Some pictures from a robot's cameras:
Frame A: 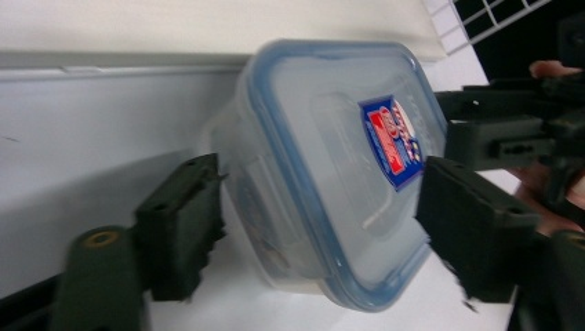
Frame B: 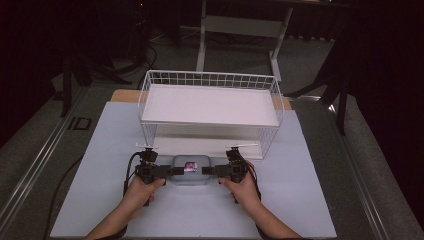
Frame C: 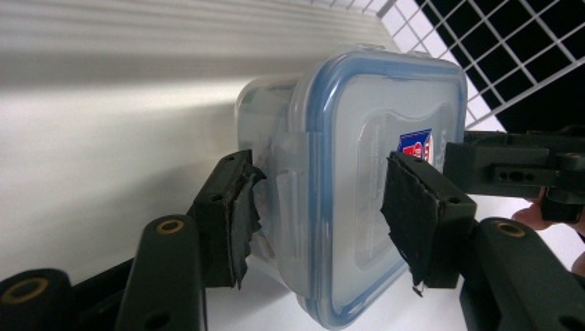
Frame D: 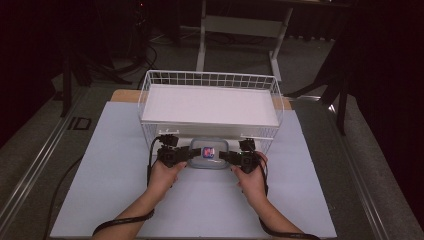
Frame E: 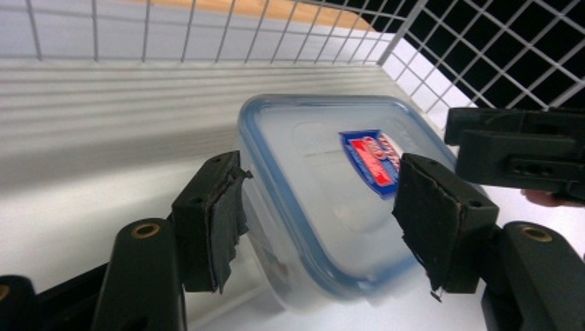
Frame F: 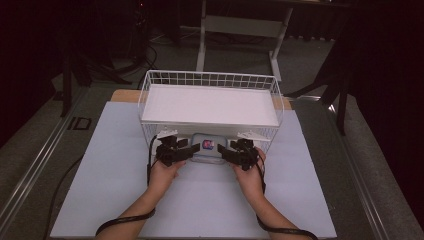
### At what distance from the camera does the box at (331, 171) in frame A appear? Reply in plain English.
The box at (331, 171) in frame A is at a depth of 9.4 cm.

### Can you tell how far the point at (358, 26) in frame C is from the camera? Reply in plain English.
Along the camera's viewing axis, the point at (358, 26) in frame C is 28.8 cm out.

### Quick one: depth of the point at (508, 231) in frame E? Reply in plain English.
The z-distance from the camera to the point at (508, 231) in frame E is 6.4 cm.

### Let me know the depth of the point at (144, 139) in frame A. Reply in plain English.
The point at (144, 139) in frame A has a depth from the camera of 11.2 cm.

